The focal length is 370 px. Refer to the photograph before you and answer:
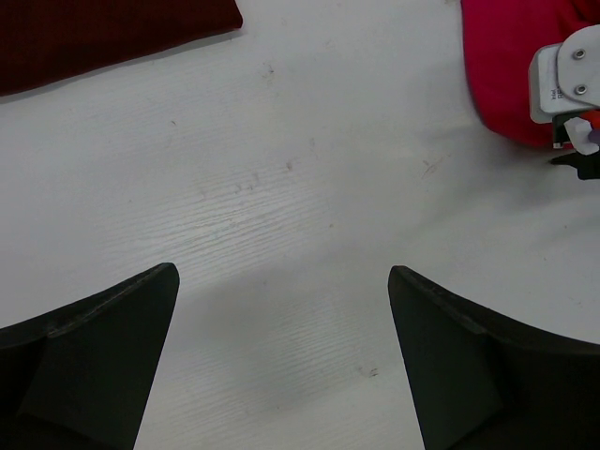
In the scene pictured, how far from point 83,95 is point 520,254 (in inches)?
15.95

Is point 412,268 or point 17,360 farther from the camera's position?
point 412,268

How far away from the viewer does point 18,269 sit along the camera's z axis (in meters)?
0.277

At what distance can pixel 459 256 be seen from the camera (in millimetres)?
330

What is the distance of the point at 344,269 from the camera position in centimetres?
31.3

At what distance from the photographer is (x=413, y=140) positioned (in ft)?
1.086

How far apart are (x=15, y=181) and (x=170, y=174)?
0.116 meters

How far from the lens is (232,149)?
0.307 metres

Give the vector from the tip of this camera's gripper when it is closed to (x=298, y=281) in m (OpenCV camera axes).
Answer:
(0.007, 0.026, 0.158)

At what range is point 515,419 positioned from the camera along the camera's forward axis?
2.69 inches

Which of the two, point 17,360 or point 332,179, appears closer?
point 17,360

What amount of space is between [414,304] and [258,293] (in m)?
0.198

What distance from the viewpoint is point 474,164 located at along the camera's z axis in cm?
33.8

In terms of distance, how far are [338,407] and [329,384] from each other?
2.1 cm

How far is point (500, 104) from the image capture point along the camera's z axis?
33.6 cm

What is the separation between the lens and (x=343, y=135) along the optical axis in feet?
1.056

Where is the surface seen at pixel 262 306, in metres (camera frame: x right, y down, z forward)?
(-0.028, 0.062, 0.301)

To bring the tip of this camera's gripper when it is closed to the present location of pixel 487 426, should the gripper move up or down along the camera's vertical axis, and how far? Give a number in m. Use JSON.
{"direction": "down", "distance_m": 0.024}

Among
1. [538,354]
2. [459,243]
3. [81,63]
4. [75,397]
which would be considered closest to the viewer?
[538,354]

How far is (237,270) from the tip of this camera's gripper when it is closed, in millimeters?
158

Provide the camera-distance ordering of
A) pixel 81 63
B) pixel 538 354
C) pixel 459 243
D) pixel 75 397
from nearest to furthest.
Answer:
pixel 538 354
pixel 75 397
pixel 81 63
pixel 459 243

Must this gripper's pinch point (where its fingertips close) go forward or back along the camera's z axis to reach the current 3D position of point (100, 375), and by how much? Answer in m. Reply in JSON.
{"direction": "back", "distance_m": 0.057}

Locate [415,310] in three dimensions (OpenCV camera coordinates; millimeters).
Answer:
(38, 26, 118)

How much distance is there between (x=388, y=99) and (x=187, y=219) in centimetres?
20.6

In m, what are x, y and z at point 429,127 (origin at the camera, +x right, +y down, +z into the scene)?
(0.122, -0.094, 0.334)

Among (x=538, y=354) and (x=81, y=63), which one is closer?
(x=538, y=354)

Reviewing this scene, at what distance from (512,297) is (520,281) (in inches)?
0.68
